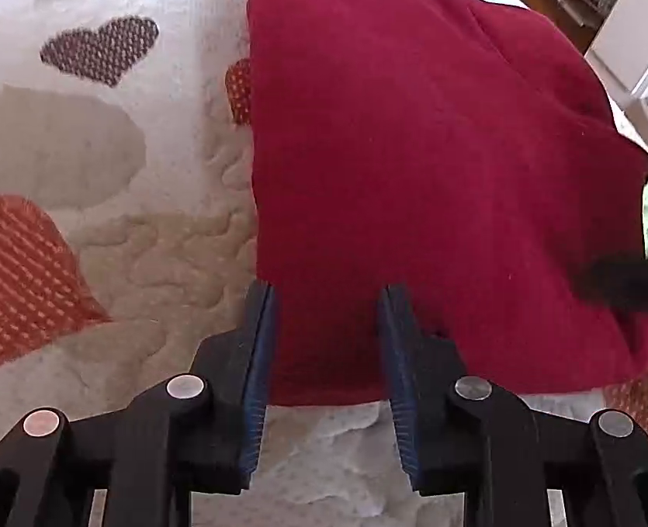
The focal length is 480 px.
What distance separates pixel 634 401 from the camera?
0.182 m

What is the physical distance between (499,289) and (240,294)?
9.3 centimetres

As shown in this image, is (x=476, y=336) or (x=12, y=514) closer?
(x=12, y=514)

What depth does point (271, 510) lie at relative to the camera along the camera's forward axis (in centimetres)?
13.9

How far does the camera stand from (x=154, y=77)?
232mm

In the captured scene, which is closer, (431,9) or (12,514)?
(12,514)

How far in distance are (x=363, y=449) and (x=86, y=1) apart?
0.313m

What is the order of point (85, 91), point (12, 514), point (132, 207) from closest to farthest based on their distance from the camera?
point (12, 514), point (132, 207), point (85, 91)

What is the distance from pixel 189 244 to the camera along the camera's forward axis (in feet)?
0.605

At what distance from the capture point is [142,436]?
70 millimetres

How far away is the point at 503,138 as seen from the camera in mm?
159

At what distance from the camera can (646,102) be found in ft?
4.191

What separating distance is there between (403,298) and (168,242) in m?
0.107

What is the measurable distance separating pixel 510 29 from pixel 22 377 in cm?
25.5

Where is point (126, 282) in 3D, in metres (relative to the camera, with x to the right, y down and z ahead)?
(-0.074, 0.009, 0.170)

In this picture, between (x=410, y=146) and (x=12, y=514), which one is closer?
(x=12, y=514)

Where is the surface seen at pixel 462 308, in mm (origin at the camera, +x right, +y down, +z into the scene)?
(42, 14, 141)

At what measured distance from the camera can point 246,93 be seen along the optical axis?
0.773 ft

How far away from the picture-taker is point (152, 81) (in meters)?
0.231

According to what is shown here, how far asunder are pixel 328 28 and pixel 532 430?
6.37 inches

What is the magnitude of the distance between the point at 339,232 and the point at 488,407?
0.082 metres

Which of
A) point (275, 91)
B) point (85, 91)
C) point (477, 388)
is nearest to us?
point (477, 388)

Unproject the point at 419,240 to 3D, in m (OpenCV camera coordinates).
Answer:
(0.029, -0.007, 0.143)
